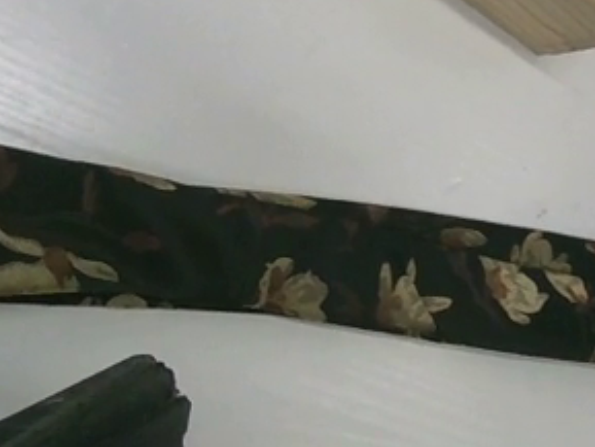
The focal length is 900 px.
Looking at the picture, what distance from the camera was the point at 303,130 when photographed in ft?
0.920

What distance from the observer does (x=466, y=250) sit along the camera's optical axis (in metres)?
0.300

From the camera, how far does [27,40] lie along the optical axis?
24.4 centimetres

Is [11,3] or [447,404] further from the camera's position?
[447,404]

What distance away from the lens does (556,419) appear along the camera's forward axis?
1.093 ft

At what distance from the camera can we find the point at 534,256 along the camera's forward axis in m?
0.315

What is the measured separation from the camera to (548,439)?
331 millimetres

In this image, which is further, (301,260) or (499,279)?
(499,279)

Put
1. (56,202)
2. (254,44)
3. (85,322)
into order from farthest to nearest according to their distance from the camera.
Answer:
(254,44) > (85,322) > (56,202)

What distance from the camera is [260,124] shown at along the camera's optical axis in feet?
0.897

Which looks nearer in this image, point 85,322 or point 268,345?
point 85,322

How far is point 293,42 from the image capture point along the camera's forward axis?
278 mm

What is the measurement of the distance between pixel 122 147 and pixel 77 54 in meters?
0.026

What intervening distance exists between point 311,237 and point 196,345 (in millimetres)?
45

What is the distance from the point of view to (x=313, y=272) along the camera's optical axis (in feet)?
0.883

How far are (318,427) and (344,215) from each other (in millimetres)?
68

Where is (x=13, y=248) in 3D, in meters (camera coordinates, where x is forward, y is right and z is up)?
(0.227, -0.065, -0.006)

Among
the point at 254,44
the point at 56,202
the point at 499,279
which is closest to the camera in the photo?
the point at 56,202

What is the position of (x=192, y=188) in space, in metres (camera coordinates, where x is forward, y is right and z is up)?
(0.254, -0.027, 0.009)

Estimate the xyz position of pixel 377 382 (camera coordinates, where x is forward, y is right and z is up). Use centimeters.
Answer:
(29.4, 2.7, -5.3)

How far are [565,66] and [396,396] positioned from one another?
141mm

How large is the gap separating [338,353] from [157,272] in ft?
0.232

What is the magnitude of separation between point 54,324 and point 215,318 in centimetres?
4.4
